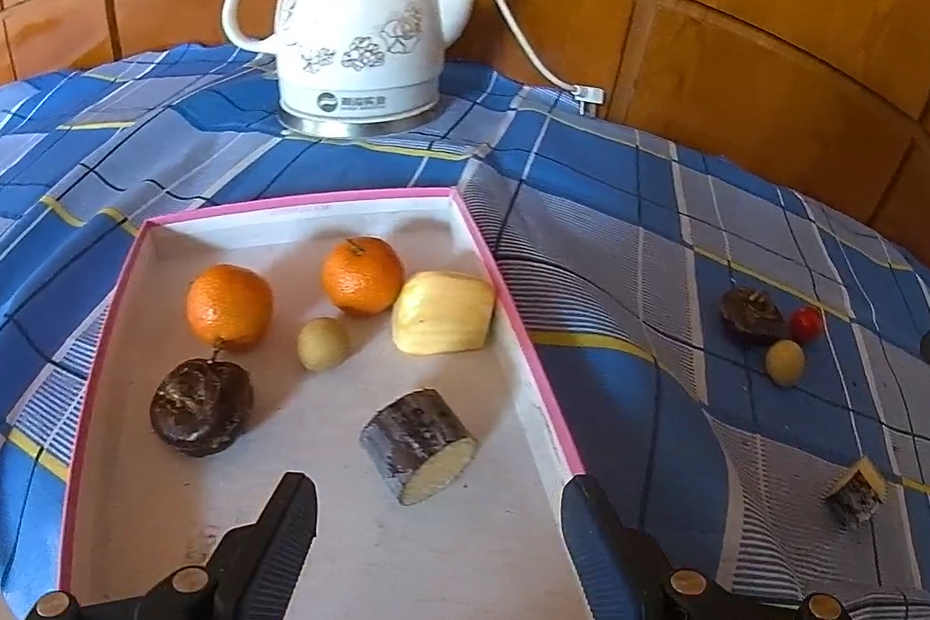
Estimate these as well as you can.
Question: How far off is the blue checked cloth from whoever took this picture?
A: 8 inches B: 18 inches C: 4 inches
Answer: A

Question: What's the straight distance from the white kettle at <362, 33> over to the dark round fruit at <200, 406>?
A: 26 inches B: 12 inches C: 55 inches D: 6 inches
Answer: B

Question: Determine the physical width of the pale yellow fruit at <321, 343>. A rough figure will do.
Answer: 1 inch

Question: In three-dimensional space, how far apart are the blue checked cloth at <676, 406> and the pale yellow fruit at <321, 343>?
A: 10 inches B: 6 inches
Answer: B

